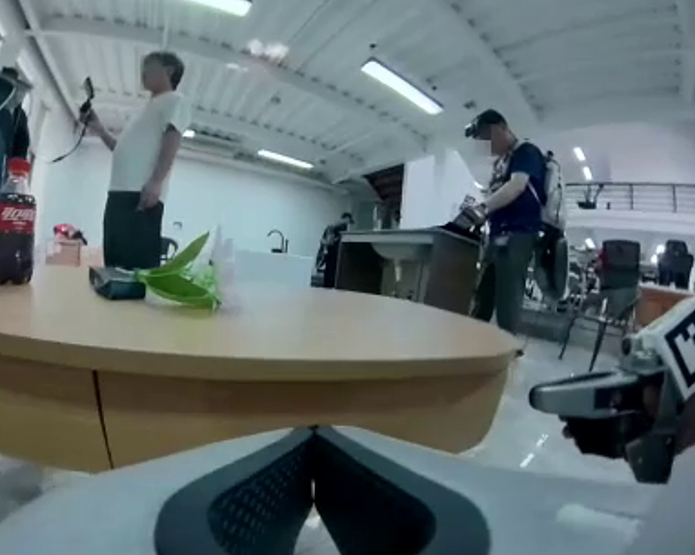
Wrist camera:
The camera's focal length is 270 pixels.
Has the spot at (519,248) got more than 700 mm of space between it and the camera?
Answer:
Yes.
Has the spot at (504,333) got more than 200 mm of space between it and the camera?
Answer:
Yes.
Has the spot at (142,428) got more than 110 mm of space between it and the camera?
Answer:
Yes.
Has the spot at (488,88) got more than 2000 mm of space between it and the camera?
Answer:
Yes.
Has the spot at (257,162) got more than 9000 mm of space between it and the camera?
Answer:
No.
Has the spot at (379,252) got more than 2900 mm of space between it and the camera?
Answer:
No.
